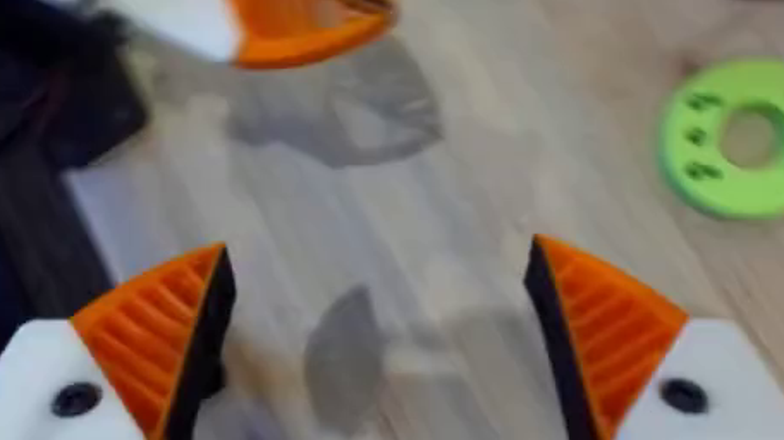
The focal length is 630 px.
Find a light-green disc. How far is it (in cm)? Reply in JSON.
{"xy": [765, 86], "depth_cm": 34.4}
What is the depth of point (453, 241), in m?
0.382
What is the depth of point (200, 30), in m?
0.233
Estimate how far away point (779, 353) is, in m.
0.343
